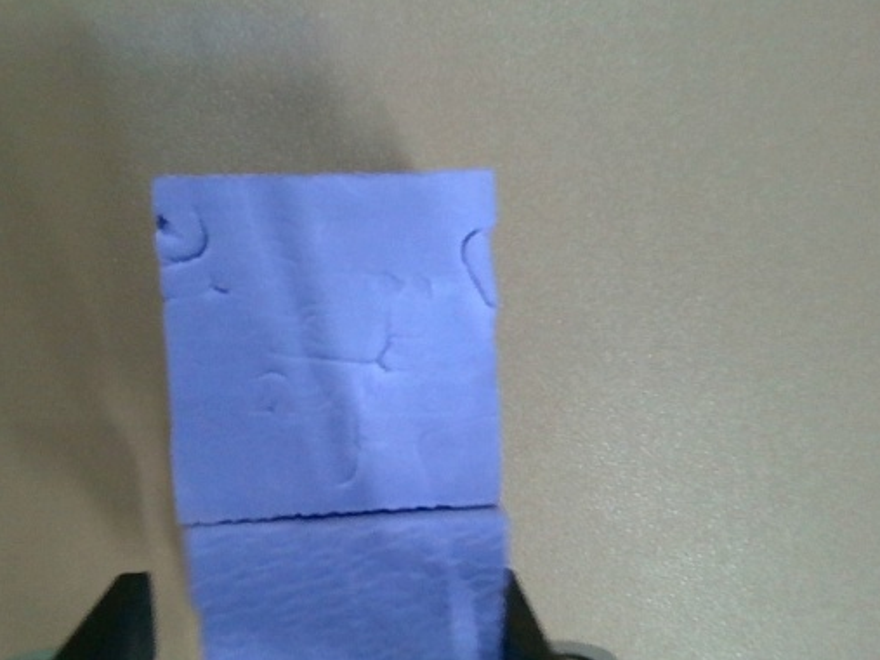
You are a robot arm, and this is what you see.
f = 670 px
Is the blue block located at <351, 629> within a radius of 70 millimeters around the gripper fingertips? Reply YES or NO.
YES
